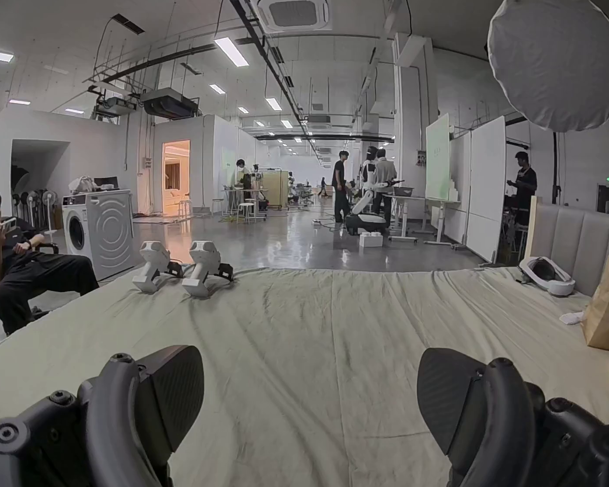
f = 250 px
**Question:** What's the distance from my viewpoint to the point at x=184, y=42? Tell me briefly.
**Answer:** Around 3.91 meters.

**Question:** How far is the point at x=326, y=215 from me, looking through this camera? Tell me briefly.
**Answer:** 6.12 meters.

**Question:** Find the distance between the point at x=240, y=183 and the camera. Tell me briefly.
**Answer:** 6.32 meters.

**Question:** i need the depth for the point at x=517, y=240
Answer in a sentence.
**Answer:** The camera is 3.04 meters from the point at x=517, y=240.

